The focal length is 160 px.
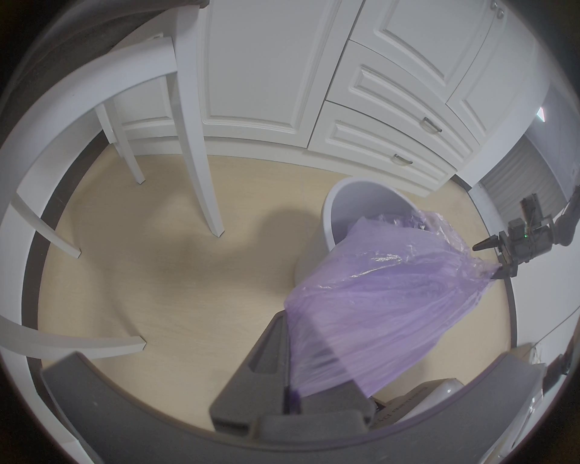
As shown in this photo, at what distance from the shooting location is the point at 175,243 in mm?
349

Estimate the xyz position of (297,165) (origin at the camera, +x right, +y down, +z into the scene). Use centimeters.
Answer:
(2.9, -26.5, 59.2)

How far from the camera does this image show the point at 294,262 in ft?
1.308

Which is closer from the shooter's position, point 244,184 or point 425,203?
point 244,184

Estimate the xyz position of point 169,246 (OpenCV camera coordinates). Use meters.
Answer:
(-0.311, 0.035, 0.341)

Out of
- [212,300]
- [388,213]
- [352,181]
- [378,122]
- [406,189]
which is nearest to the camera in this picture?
[352,181]

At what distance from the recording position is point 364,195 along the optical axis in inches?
10.04

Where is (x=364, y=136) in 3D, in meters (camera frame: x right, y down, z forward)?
(0.258, -0.332, 0.461)

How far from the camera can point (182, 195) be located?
418 millimetres

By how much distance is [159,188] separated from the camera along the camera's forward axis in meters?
0.408

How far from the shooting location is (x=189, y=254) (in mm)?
346

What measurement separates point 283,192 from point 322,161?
221 millimetres

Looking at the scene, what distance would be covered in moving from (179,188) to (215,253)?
10.38 inches

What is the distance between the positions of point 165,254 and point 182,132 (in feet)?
1.027

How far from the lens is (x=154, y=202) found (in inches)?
15.09

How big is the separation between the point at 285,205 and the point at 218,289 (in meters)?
0.302

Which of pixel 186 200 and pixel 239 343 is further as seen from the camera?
pixel 186 200

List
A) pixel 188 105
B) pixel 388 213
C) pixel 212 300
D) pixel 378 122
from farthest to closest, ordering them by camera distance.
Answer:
pixel 378 122 → pixel 212 300 → pixel 388 213 → pixel 188 105

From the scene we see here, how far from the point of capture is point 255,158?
0.556 metres

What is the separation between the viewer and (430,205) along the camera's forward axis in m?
0.742

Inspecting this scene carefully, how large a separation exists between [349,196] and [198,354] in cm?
41.9

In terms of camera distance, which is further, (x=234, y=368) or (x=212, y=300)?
(x=212, y=300)

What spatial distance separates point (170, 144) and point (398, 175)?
95.7 cm
